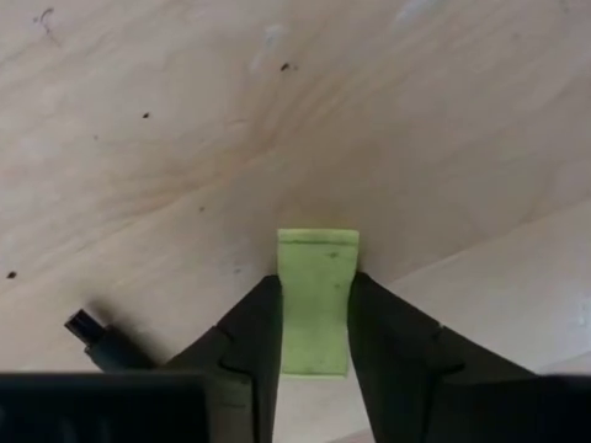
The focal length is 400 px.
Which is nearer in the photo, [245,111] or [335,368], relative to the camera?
[245,111]

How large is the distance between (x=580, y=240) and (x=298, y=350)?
7.7 centimetres

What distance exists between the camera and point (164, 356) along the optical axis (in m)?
0.119

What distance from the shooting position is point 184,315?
11.3 cm

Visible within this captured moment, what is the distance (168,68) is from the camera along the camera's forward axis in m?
0.087

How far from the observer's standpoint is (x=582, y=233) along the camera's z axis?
0.333ft

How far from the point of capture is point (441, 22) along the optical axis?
83mm

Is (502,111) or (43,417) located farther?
(502,111)

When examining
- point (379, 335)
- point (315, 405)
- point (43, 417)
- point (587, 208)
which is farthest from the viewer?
point (315, 405)

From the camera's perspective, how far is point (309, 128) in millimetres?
92

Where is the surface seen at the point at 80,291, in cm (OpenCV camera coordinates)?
(-6.2, 2.0, 11.0)

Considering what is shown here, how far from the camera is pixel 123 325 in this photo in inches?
4.52

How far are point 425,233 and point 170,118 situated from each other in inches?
2.67

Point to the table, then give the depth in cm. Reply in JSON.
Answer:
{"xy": [123, 148], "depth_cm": 9.4}

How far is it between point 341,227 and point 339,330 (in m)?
0.029

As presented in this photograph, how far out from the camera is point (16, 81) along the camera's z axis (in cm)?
8.8

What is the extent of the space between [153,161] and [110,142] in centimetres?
1.1

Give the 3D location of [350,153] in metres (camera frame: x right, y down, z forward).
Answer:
(0.013, -0.016, 0.094)
